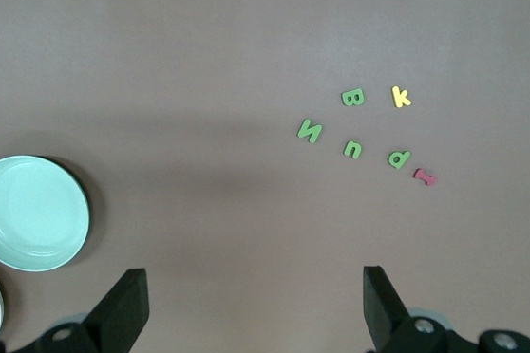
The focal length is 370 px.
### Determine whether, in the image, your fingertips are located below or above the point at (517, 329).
Above

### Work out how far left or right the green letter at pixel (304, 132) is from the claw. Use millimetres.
Right: 53 millimetres

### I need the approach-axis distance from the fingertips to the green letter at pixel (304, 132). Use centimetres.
42.9 centimetres

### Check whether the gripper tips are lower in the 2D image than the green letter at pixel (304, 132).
Yes

